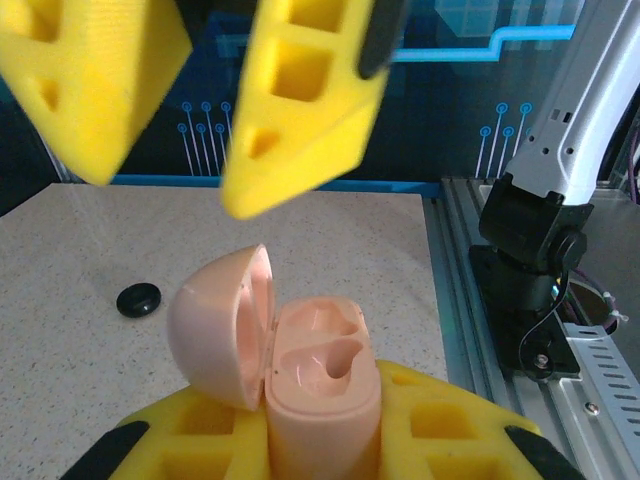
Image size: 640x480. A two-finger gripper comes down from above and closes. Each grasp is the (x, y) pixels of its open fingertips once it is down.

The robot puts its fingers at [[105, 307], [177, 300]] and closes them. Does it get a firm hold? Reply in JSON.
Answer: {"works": true}

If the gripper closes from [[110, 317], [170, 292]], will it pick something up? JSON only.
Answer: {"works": true}

